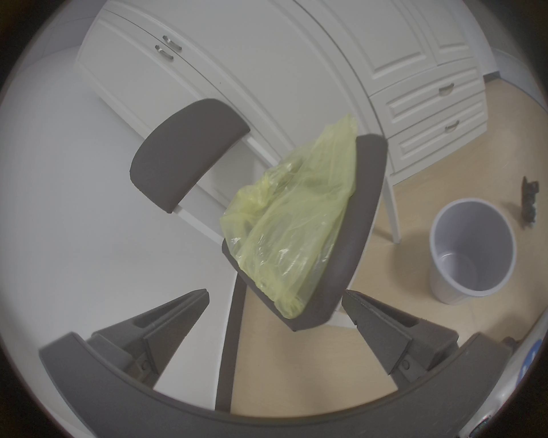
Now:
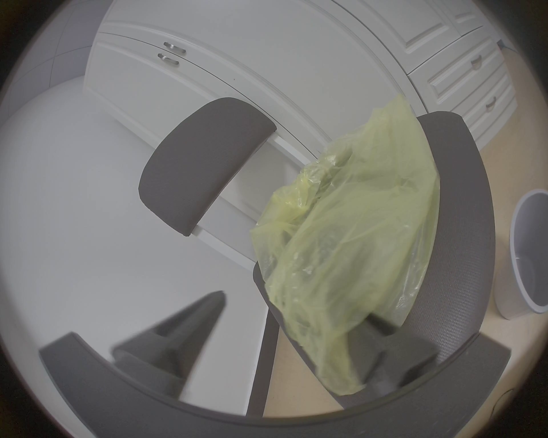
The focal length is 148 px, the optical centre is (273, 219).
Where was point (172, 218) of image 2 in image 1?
[158, 199]
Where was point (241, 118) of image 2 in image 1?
[222, 119]
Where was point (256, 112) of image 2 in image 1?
[234, 115]
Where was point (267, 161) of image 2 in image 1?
[239, 156]
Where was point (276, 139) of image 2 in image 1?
[249, 140]
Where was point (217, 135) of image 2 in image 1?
[200, 132]
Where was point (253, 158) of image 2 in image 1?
[228, 153]
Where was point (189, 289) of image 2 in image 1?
[162, 267]
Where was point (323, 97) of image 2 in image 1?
[292, 109]
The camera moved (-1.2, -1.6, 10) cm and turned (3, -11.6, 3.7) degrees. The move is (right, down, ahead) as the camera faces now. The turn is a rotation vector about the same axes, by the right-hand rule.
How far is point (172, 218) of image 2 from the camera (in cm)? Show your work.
Same point in image 1: (158, 199)
Lens distortion: too large to triangulate
Depth ≈ 28.8 cm
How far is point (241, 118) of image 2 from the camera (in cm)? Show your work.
Same point in image 1: (222, 119)
Lens distortion: too large to triangulate
Depth ≈ 34.4 cm
